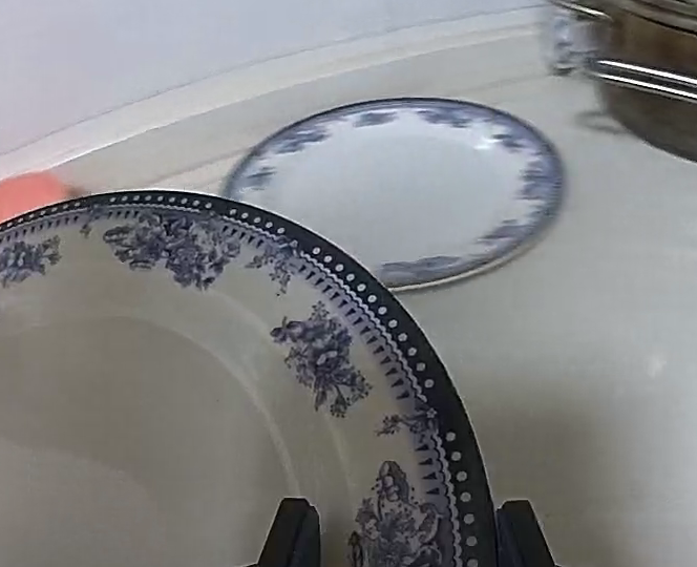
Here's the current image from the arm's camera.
Q: depth of point (352,419)
I need it in mm. Leave out the unit.
A: 131
Q: Point (682,340) is how far from the camera? I need it in mm. Leave out the unit.
A: 286
Q: Work out how far point (682,340) is from point (24,216). I need it in mm. Leave out the unit.
A: 288
Q: Which of the two, point (82,356) or point (544,215), is further from the camera?
A: point (544,215)
Q: I need the actual distance from point (612,321) to point (589,447), not the on-screen one. I need it in mm. Leave out the unit.
A: 79
Q: distance from camera to point (24,216)? I need it in mm. Leave out the unit.
A: 187
Q: Please compute the straight-line distance between point (82,356) and point (352,419). I need it in mm. Leave out the unit.
A: 84
Q: Give me the range from the camera to point (612,321). I need it in mm. Leave out the unit.
A: 303
